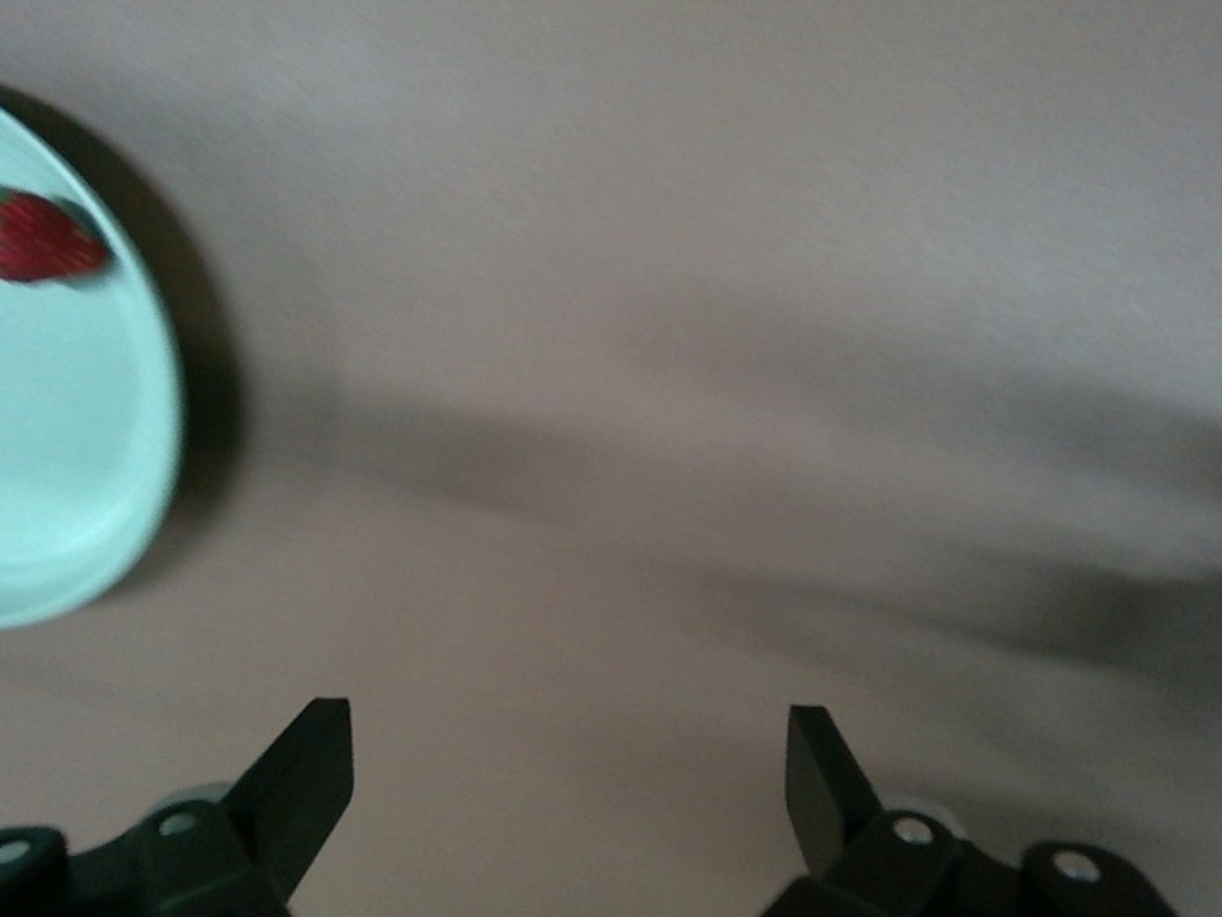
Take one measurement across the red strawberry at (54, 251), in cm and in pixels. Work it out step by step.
True size ≈ 2.3 cm
Edge pixels: (54, 205), (54, 277)
Size in the image = 277 - 205 = 72 px
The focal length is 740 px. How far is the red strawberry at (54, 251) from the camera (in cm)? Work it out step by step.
Depth = focal length × true size / size in the image = 740 × 2.3 / 72 = 23.6 cm
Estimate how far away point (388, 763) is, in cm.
32.0
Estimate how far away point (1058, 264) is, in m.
0.247
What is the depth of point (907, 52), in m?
0.229
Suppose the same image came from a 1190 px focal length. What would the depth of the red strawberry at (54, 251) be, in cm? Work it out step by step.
Depth = focal length × true size / size in the image = 1190 × 2.3 / 72 = 38.0 cm
